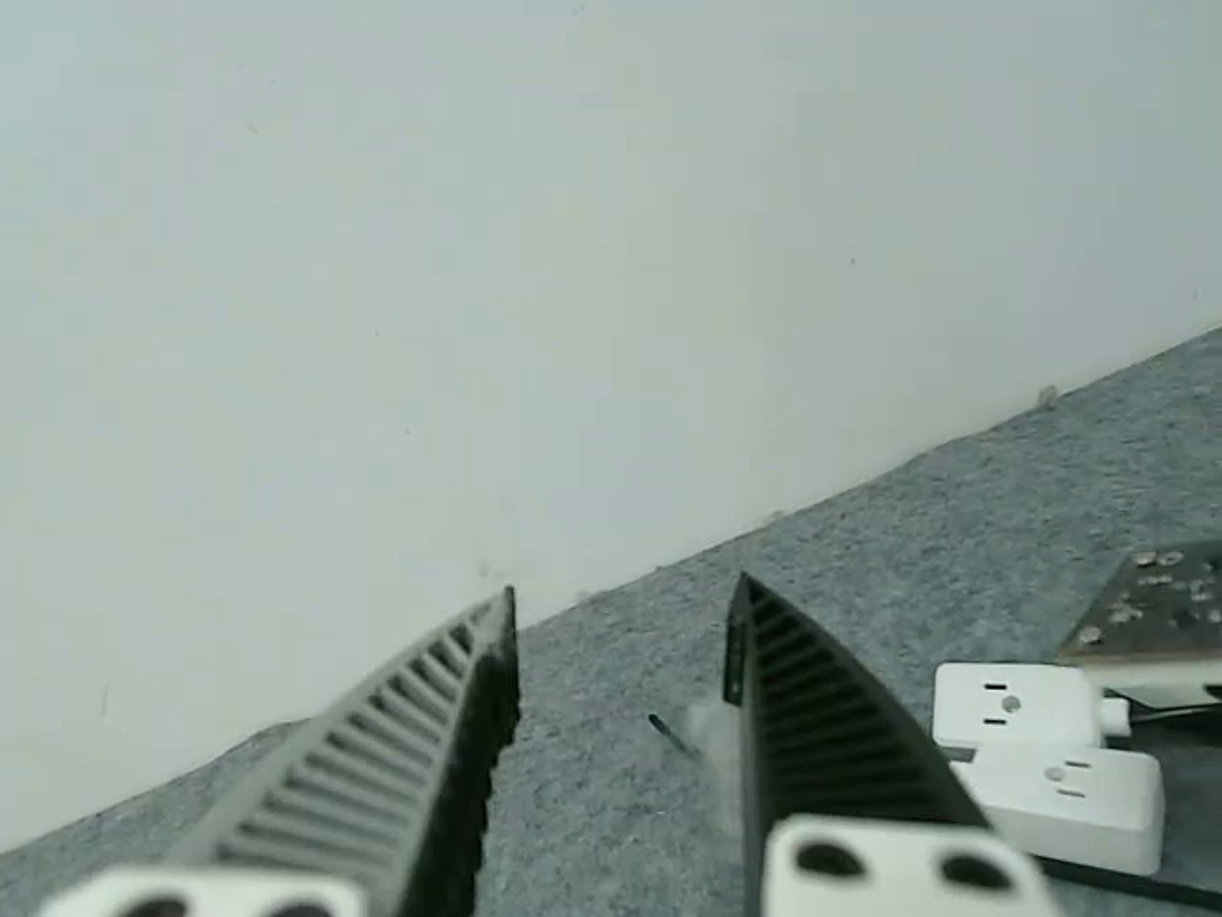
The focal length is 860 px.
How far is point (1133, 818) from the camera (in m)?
0.229
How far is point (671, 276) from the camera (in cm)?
44.4
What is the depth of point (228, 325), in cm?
39.9
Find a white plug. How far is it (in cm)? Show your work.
Position in the image: (1062, 803)
Endpoints: (1052, 856), (1064, 748)
Size in the image = √((1064 − 1052)² + (856 − 748)²) = 109 px
Physical size ≈ 3.1 cm
Distance = focal length × physical size ÷ size in the image = 860 × 3.1 ÷ 109 = 24.5 cm
